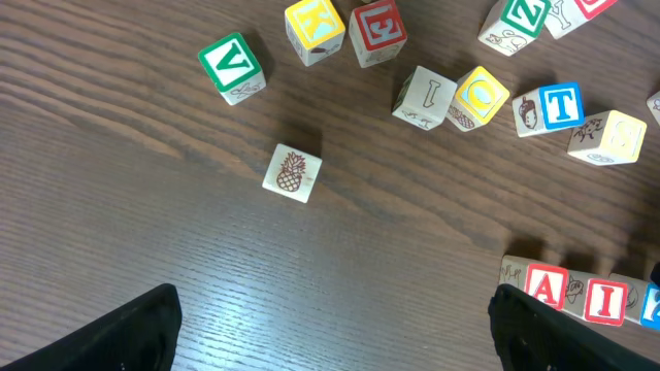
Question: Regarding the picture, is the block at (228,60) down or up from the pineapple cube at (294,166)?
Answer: up

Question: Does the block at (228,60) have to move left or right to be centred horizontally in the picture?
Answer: right

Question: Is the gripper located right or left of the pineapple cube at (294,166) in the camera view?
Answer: right

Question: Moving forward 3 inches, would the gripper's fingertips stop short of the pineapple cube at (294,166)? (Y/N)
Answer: Y

